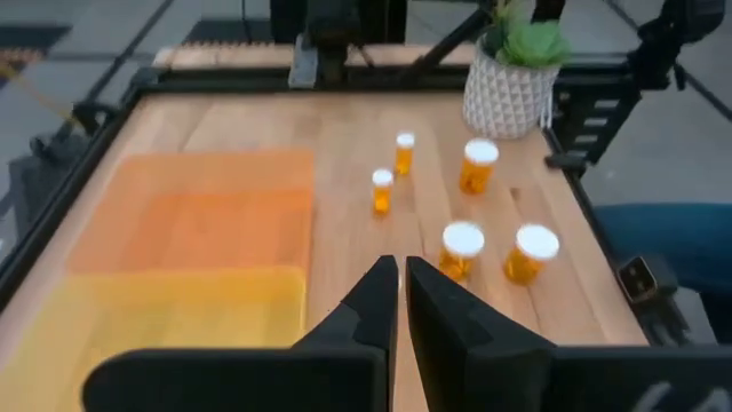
If y counts upward from the bottom of the image, does max(y of the white cap seen at (463, 240), y of the small bottle seen at (482, 150)) equal the y of the white cap seen at (463, 240)?
no
If a horizontal line swept down the image from its top edge, which would it touch first, the small bottle seen at (482, 150) or the white cap seen at (463, 240)?
the small bottle
